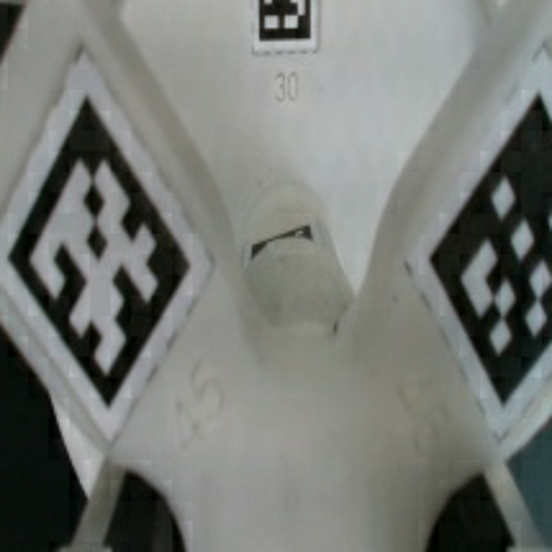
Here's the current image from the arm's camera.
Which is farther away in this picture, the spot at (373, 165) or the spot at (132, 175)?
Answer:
The spot at (373, 165)
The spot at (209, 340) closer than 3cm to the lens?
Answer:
No
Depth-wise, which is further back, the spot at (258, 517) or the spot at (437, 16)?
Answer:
The spot at (437, 16)
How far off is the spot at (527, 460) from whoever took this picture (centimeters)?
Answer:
19cm
